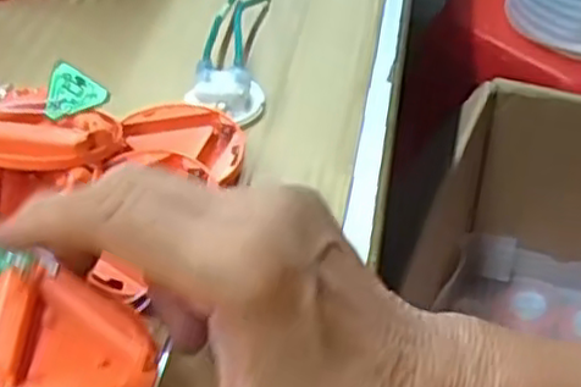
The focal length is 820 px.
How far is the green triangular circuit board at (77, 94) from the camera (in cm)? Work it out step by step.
Edges: (46, 93), (109, 93)
True size ≈ 2.7 cm
Size in the image = 109 - 46 = 63 px
Depth = focal length × true size / size in the image = 820 × 2.7 / 63 = 35.1 cm
